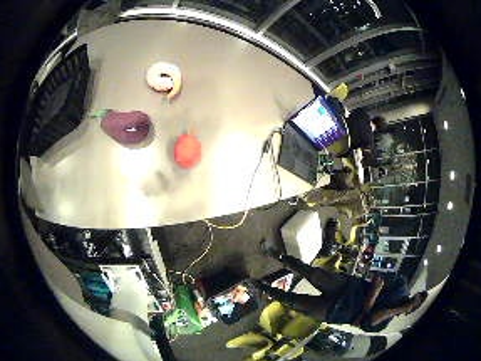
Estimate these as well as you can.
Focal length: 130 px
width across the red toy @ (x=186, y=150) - 68 mm
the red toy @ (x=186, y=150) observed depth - 312 mm
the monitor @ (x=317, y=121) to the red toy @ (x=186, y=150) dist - 654 mm
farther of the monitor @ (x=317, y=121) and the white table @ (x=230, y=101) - the monitor
